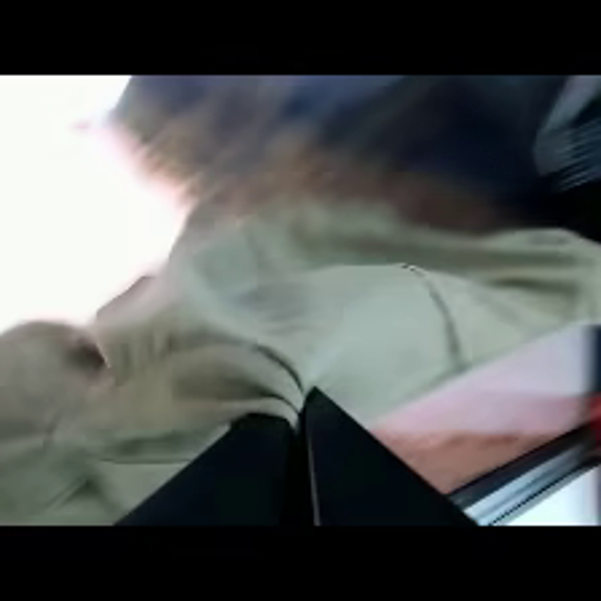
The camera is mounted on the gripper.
1. How far is the spot at pixel (89, 116) from where the picture was taken? Give it in cm. No need to be exact. Tell me briefly.
The depth is 38 centimeters.
2. Has the spot at pixel (20, 114) got more than 20 centimeters of space between it and the camera?
yes
3. If I'm looking through this camera, how far away is the spot at pixel (38, 116)? Give it in cm. No need to be exact. Tell me briefly.
About 36 centimeters.
4. How far off is the spot at pixel (30, 167) from whoever took this picture? Give it in cm. No need to be exact. Tell me briefly.
Roughly 36 centimeters from the viewpoint.
